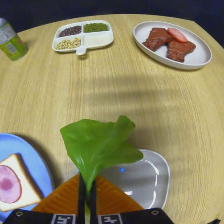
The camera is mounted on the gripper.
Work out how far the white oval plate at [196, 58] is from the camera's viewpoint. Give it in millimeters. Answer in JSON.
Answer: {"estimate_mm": 277}
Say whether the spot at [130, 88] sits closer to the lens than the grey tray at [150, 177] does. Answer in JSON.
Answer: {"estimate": false}
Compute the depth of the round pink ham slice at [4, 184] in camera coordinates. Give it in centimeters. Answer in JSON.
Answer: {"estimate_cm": 17}
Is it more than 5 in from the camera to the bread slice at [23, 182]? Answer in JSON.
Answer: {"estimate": true}
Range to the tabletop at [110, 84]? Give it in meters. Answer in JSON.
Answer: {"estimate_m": 0.27}
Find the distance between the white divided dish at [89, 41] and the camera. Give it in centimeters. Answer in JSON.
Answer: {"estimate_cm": 32}
